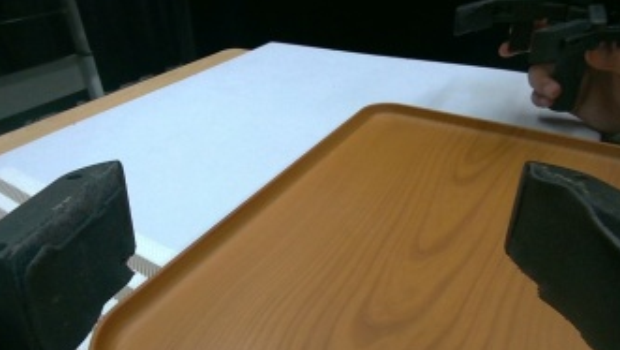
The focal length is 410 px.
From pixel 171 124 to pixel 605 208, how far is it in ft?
1.449

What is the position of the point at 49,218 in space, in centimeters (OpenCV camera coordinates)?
(-4.3, 0.7, 6.5)

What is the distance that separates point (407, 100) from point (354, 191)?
0.739ft

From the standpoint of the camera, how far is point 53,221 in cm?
6.5

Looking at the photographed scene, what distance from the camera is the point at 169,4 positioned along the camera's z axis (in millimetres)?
1865

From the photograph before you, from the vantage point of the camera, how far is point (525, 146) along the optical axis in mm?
391

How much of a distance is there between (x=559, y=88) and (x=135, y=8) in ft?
5.981

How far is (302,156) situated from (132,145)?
0.604 ft

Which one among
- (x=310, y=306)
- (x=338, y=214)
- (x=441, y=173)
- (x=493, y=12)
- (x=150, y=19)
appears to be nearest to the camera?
(x=310, y=306)

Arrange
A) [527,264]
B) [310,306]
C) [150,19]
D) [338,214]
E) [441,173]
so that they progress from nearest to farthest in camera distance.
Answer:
[527,264] → [310,306] → [338,214] → [441,173] → [150,19]

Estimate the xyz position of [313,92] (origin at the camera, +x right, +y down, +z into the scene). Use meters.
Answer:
(0.004, -0.107, 0.535)

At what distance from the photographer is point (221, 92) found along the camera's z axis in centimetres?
54.0

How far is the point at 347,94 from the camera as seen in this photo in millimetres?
529

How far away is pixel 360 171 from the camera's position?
356 millimetres

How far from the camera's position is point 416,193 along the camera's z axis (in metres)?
0.325

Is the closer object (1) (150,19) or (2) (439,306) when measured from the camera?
(2) (439,306)

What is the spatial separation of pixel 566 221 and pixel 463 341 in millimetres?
159

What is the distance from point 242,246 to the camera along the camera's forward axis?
0.273 metres

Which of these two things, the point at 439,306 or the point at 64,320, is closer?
the point at 64,320

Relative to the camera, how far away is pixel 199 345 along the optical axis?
20.5 centimetres

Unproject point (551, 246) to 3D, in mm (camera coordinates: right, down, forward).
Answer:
(47, 14, 80)

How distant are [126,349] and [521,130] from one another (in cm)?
38.8

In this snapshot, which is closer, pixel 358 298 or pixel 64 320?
pixel 64 320
